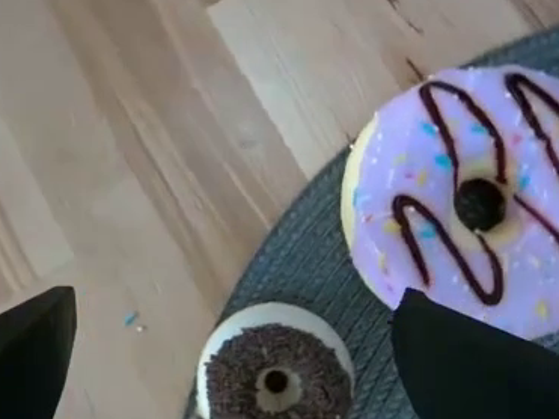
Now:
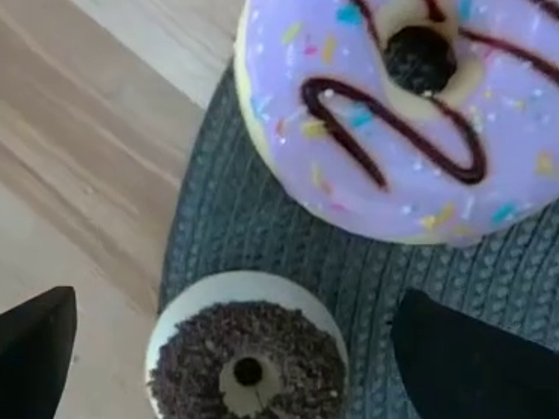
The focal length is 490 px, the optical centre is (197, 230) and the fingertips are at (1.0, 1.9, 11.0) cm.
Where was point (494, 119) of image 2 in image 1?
[517, 267]
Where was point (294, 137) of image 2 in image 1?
[375, 230]
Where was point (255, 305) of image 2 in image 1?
[304, 334]
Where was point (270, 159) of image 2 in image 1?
[352, 238]
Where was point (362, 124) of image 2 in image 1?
[426, 237]
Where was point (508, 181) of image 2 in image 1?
[513, 312]
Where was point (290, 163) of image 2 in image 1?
[365, 246]
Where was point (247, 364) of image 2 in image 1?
[275, 376]
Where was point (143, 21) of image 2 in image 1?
[287, 101]
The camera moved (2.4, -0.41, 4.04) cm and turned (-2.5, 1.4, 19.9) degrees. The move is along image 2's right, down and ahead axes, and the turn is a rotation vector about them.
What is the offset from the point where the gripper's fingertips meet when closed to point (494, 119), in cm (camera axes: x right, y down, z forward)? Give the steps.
Same point in image 1: (517, 267)
Lens distortion: small
With the camera's turn undone = (517, 267) rotated by (2.5, -1.4, -19.9) degrees = (491, 138)
Parallax in y = 138 - 119 = 19 px
Pixels from centre = 138 - 230 = -92 px
Depth = (focal length × move down - pixels from centre × move ahead) / parallax = (490 × (-0.41) - (-92) × 4.04) / 19 = (-200.9 - (-371.68)) / 19 = 170.78 / 19 = 9.0 cm
Right of the camera = (x - centre x) × depth / focal length = (494 - 197) × 9.0 / 490 = 5.5 cm
Down from the camera = (y - centre y) × depth / focal length = (119 - 230) × 9.0 / 490 = -2.0 cm
Offset = (right, down, depth) - fingertips = (5.5, -2.0, 9.0) - (1.0, 1.9, 11.0) = (4.5, -3.9, -2.0) cm
Between the fingers? no
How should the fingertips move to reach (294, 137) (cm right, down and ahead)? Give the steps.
Same point in image 1: (375, 230)
Lens distortion: small
With the camera's turn undone = (375, 230) rotated by (2.5, -1.4, -19.9) degrees = (348, 151)
Parallax in x = 348 - 294 = 54 px
Pixels from centre = 348 - 197 = 151 px
Depth = (focal length × move right - pixels from centre × move ahead) / parallax = (490 × 2.4 - 151 × 4.04) / 54 = (1176 - 610.04) / 54 = 565.96 / 54 = 10.5 cm
Right of the camera = (x - centre x) × depth / focal length = (294 - 197) × 10.5 / 490 = 2.1 cm
Down from the camera = (y - centre y) × depth / focal length = (137 - 230) × 10.5 / 490 = -2.0 cm
Offset = (right, down, depth) - fingertips = (2.1, -2.0, 10.5) - (1.0, 1.9, 11.0) = (1.1, -3.9, -0.5) cm
Between the fingers? no
